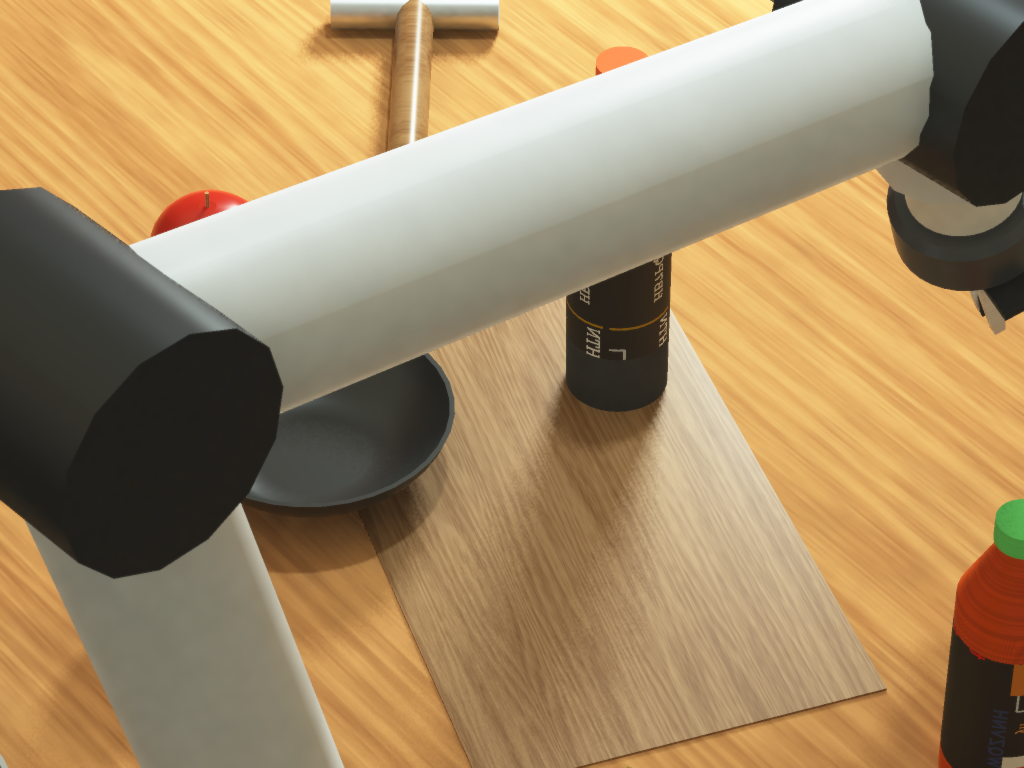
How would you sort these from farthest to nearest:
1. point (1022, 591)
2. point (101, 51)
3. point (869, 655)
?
point (101, 51) > point (869, 655) > point (1022, 591)

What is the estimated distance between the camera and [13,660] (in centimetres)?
202.8

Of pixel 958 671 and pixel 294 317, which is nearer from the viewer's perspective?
pixel 294 317

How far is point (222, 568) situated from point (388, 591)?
1.853 feet

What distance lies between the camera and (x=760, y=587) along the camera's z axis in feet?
6.778

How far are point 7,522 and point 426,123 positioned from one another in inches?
16.29

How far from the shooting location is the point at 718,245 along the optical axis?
229.0 cm

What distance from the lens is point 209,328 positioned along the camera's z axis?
1395 millimetres

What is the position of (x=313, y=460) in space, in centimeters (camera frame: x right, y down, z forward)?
(-11.4, 4.4, 213.8)

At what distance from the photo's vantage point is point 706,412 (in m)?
2.174

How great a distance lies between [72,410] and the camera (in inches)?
54.13

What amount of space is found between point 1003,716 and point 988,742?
0.072 ft

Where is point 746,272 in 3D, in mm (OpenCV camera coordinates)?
(143, -68, 2271)

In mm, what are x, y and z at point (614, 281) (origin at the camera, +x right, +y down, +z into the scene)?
(58, -58, 2109)

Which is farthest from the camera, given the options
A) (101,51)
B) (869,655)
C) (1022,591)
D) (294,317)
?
(101,51)

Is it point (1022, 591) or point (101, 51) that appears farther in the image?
point (101, 51)

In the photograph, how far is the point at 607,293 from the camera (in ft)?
6.941

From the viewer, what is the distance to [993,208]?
1.825 meters

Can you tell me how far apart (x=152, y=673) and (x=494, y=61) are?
0.969 meters

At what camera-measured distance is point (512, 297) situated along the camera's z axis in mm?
1550

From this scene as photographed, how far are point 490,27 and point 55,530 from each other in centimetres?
109.6

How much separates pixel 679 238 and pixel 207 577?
268 mm
